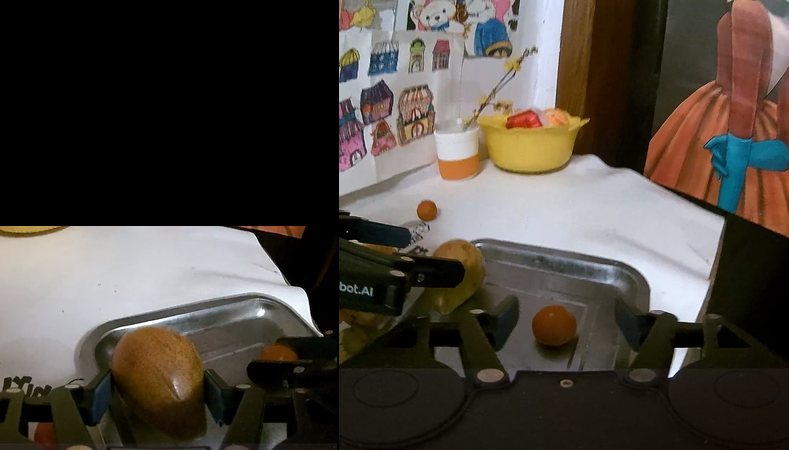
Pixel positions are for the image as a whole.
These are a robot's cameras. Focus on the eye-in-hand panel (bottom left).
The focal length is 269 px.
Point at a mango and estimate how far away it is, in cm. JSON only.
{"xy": [159, 379], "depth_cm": 12.4}
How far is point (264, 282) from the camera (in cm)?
32.5
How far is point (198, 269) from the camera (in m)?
0.34
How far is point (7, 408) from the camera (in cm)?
8.0
